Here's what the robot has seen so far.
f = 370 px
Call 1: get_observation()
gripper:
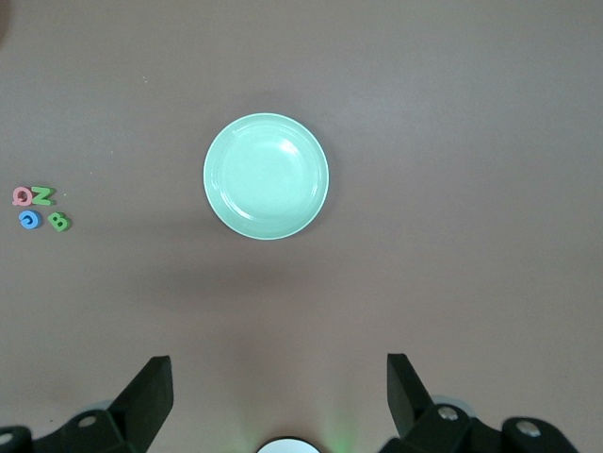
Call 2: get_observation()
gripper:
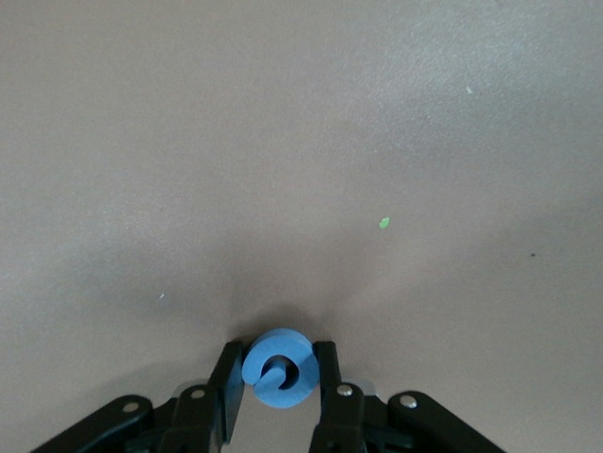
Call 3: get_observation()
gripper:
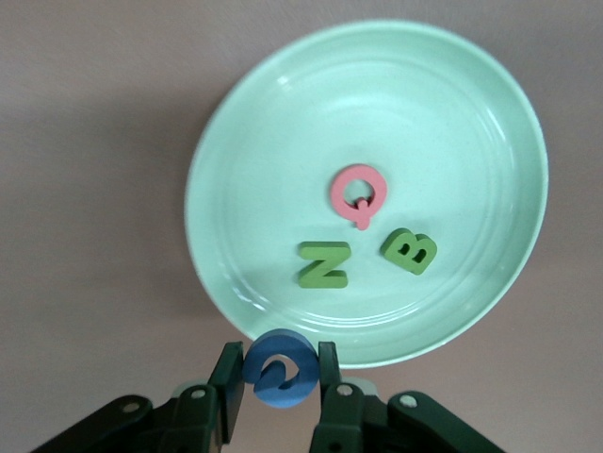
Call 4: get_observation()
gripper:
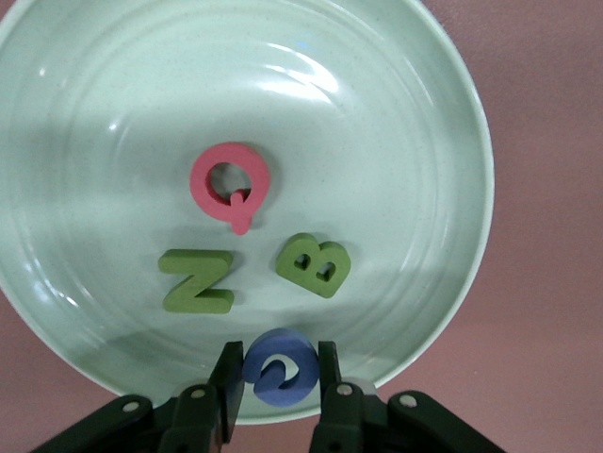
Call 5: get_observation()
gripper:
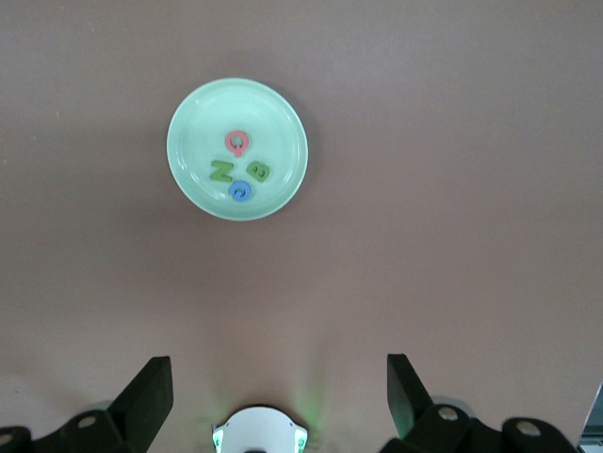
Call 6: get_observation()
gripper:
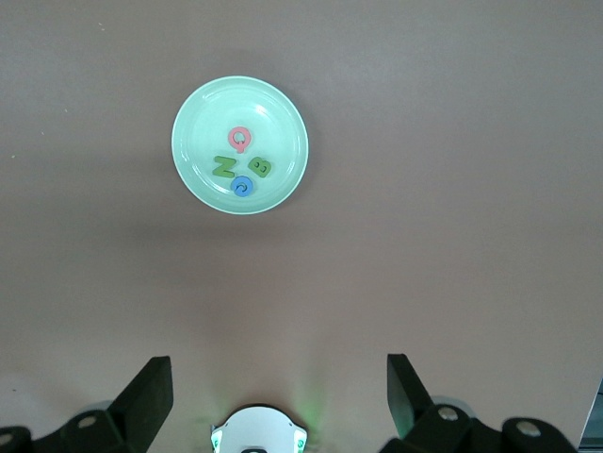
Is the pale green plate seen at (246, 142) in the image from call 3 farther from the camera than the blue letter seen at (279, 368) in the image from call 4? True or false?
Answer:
True
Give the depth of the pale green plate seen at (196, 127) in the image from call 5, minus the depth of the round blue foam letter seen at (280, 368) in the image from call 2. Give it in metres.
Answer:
0.368 metres
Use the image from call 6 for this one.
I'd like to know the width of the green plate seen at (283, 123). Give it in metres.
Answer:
~0.197 metres
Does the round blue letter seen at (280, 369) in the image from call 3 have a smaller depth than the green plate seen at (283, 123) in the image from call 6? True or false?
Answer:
True
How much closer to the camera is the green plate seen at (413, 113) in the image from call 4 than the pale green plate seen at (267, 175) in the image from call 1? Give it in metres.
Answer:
0.452 metres
